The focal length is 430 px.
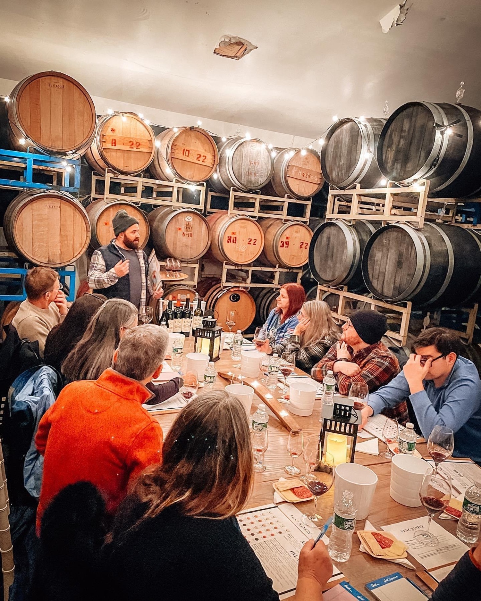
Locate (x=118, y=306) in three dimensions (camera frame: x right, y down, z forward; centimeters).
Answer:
(-72, 4, 253)

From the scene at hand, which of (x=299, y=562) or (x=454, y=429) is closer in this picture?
(x=299, y=562)

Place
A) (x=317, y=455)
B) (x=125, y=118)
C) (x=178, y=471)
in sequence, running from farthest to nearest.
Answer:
1. (x=125, y=118)
2. (x=317, y=455)
3. (x=178, y=471)

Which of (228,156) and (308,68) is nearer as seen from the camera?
(308,68)

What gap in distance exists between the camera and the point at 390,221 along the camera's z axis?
4.66 m

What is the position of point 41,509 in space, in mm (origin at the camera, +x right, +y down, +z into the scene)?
(-762, 801, 1652)

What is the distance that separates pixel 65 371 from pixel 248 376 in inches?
50.5

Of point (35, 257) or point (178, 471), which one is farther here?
point (35, 257)

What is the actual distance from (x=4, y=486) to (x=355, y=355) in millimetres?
2430

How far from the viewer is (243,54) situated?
4.37 m

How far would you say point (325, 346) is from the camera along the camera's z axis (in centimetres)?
402

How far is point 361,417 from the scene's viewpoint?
6.61 ft

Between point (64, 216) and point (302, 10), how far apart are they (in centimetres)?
289

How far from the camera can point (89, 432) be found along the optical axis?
158cm

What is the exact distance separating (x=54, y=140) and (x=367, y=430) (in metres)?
3.79

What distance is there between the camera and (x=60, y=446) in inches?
62.5

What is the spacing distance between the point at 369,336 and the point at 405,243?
56.7 inches

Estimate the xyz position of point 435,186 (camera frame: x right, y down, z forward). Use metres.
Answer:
(1.88, -1.10, 4.14)

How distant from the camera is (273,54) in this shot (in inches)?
171

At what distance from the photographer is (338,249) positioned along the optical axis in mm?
5176

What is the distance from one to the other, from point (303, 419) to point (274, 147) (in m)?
5.56

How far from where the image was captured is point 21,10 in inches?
150

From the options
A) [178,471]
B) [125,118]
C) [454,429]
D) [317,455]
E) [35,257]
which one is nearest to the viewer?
[178,471]
